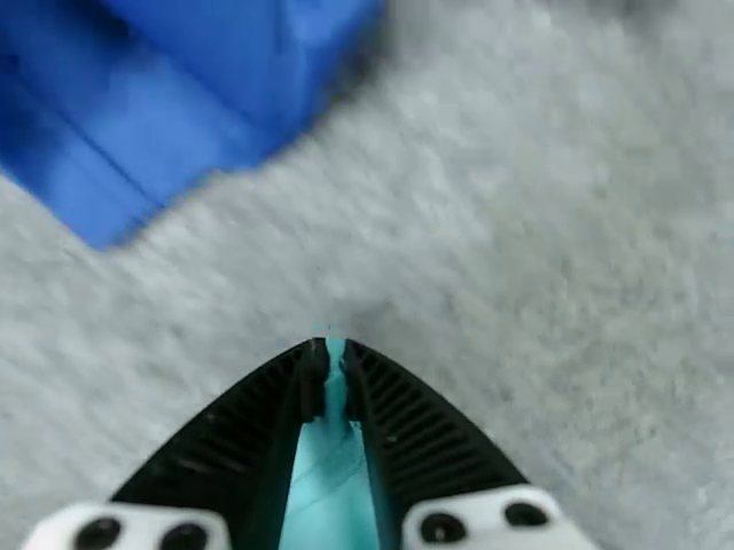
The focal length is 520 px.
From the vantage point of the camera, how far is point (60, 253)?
5.15 inches

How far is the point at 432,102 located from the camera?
12.3cm

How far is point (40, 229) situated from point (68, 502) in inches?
3.47

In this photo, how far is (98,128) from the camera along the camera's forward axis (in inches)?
4.50

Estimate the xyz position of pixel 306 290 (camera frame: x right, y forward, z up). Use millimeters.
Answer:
(-12, 139, -6)

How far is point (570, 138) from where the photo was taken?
128 millimetres

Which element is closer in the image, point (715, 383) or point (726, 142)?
point (726, 142)

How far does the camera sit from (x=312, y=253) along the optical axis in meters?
0.14

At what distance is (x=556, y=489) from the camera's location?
0.549 ft

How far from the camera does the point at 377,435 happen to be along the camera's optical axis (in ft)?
0.32

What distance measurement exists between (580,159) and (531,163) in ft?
0.04

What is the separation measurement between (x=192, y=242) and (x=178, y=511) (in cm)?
7.1

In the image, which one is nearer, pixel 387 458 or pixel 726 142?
pixel 387 458

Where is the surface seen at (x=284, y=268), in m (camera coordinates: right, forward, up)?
(-0.018, 0.136, 0.000)

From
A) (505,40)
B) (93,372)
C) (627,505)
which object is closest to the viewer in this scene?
(505,40)

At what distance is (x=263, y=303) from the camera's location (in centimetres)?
13.9

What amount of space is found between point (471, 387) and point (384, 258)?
0.05 metres

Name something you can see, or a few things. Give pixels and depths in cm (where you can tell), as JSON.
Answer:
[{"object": "blue shirt", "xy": [171, 79], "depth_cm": 11.2}, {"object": "teal shirt", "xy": [326, 457]}]
